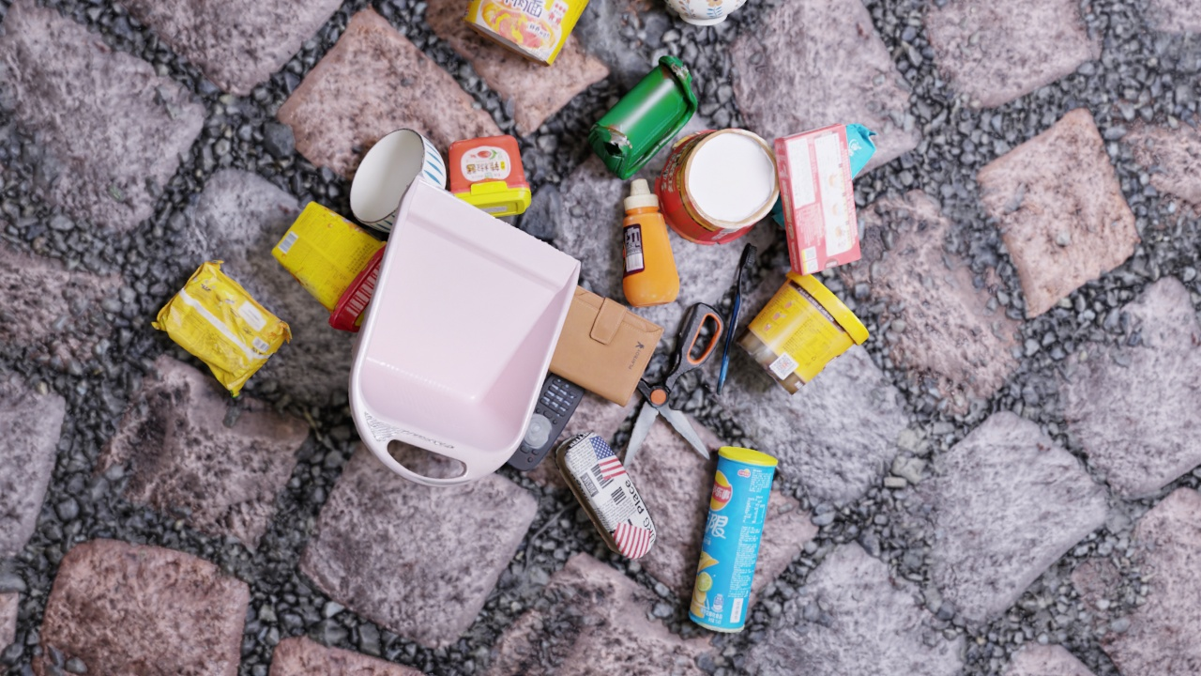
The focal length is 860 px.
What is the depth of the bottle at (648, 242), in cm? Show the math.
Endpoints: (646, 179), (646, 306)
Real size ≈ 14.9 cm
Size in the image = 306 − 179 = 127 px
Distance from the camera = focal length × real size / size in the image = 860 × 14.9 / 127 = 100.9 cm
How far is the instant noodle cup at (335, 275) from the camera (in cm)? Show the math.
Endpoints: (278, 242), (370, 299)
Real size ≈ 12.1 cm
Size in the image = √((370 − 278)² + (299 − 242)²) = 108 px
Distance from the camera = focal length × real size / size in the image = 860 × 12.1 / 108 = 96.4 cm
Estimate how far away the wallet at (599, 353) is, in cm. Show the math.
Endpoints: (562, 327), (645, 368)
Real size ≈ 10.9 cm
Size in the image = √((645 − 562)² + (368 − 327)²) = 93 px
Distance from the camera = focal length × real size / size in the image = 860 × 10.9 / 93 = 100.8 cm
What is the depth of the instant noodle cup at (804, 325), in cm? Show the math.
Endpoints: (836, 295), (763, 369)
Real size ≈ 12.1 cm
Size in the image = √((836 − 763)² + (369 − 295)²) = 104 px
Distance from the camera = focal length × real size / size in the image = 860 × 12.1 / 104 = 100.1 cm
